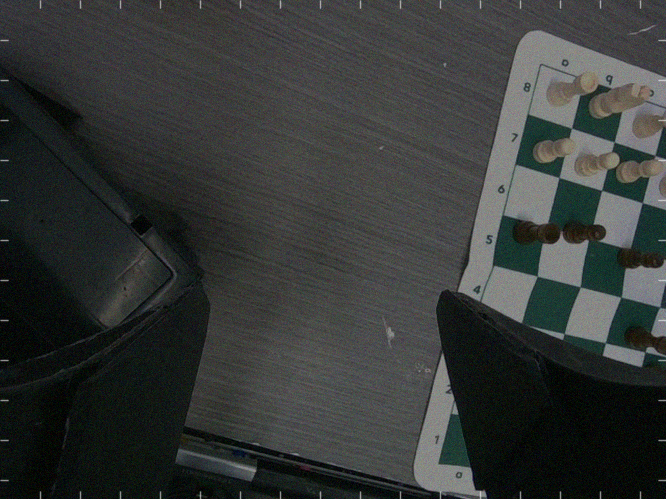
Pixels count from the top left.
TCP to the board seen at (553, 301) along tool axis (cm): 8
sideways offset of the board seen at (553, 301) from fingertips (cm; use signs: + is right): 16
